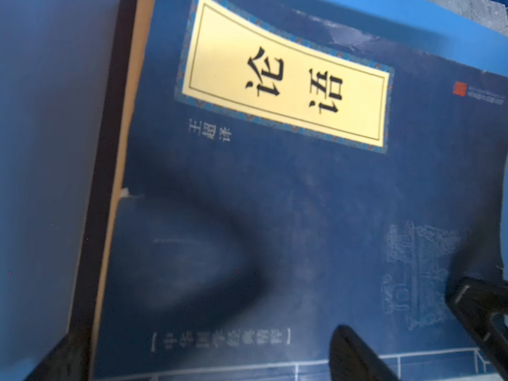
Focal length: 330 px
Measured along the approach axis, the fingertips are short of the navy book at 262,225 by one inch.
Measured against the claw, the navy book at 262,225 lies right.
